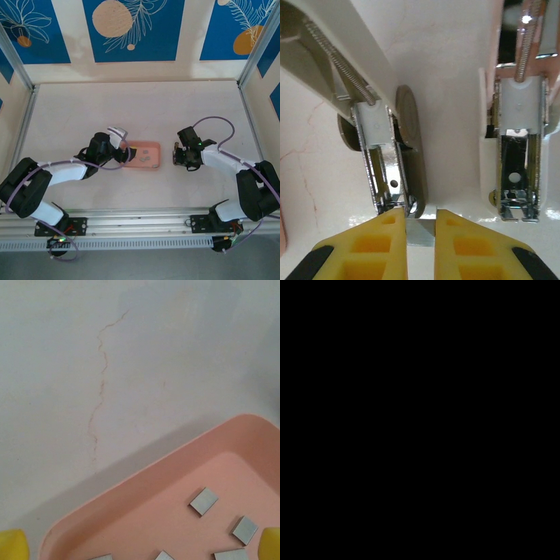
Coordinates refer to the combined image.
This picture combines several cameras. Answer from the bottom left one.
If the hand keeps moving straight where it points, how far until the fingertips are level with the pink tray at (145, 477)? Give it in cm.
7.2 centimetres

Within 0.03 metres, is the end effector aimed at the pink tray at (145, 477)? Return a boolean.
true

